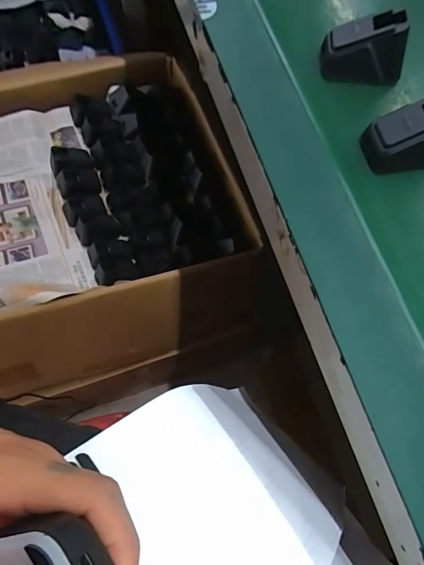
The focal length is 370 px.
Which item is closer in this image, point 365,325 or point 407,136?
point 365,325

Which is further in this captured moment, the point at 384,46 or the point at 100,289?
the point at 100,289

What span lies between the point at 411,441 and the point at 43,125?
762mm

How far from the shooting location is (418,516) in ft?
0.653

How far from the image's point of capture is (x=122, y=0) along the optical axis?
1447 millimetres

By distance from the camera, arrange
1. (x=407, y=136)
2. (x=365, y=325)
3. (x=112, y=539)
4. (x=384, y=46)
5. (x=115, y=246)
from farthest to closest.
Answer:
(x=115, y=246), (x=384, y=46), (x=407, y=136), (x=365, y=325), (x=112, y=539)

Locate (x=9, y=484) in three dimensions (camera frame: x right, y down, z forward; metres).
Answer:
(-0.076, 0.077, 0.133)

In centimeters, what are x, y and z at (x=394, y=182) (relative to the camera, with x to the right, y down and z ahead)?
(15.0, -7.9, 31.5)

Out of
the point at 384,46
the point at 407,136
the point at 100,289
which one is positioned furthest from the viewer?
the point at 100,289

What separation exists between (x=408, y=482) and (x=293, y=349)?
2.547 ft

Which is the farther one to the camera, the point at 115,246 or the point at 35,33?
the point at 35,33

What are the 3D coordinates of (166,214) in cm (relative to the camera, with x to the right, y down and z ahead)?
(-7.7, -11.2, 67.3)

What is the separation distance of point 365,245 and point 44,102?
0.667 meters

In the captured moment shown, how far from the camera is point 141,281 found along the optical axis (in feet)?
1.999

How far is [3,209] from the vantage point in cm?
65.8

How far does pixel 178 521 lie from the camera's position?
24.0 cm

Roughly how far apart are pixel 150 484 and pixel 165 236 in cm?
46.1

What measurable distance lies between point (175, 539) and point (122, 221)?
53.0cm

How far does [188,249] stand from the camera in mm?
654

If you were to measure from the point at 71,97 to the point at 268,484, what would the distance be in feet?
2.352

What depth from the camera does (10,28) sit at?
1.064 metres

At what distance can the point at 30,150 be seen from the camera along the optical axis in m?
0.705

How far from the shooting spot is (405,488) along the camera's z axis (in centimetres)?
20.7
